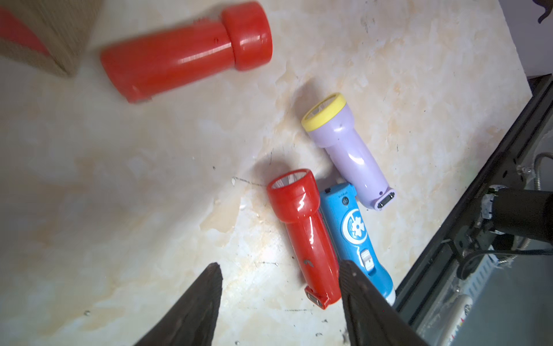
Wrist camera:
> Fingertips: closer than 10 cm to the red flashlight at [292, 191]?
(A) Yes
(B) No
(A)
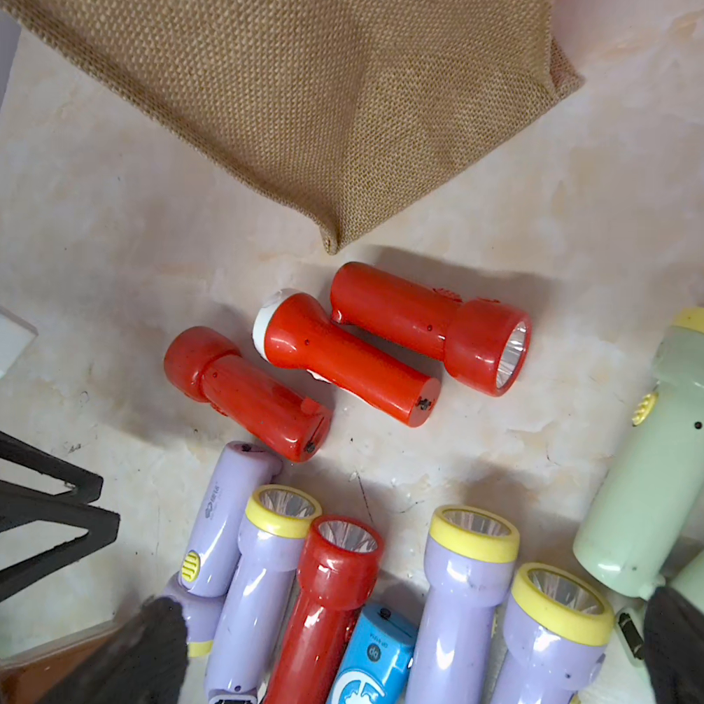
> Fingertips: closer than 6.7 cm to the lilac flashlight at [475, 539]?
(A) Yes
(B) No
(B)
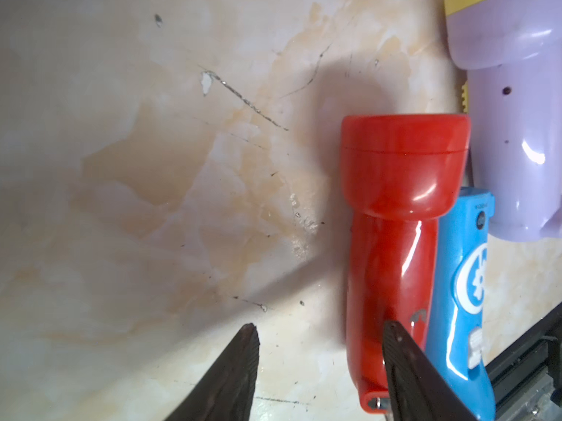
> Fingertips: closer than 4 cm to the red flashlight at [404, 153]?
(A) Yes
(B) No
(B)
